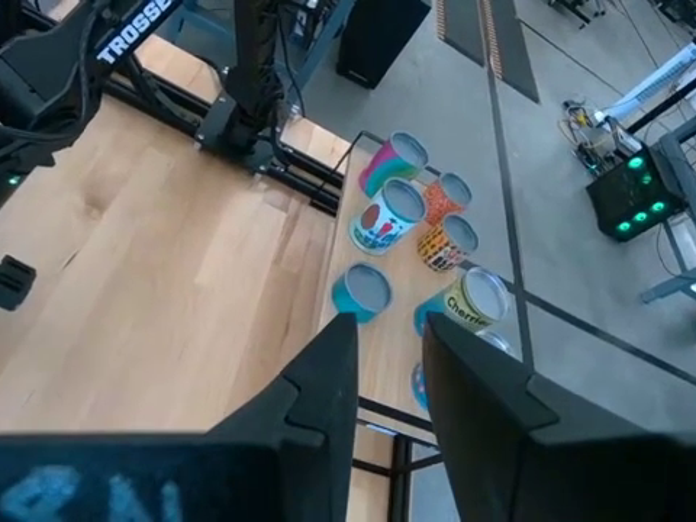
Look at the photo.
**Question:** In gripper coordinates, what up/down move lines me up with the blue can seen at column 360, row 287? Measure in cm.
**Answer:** Down 16.4 cm.

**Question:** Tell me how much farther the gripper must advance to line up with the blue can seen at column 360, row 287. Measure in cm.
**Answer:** 38.8 cm.

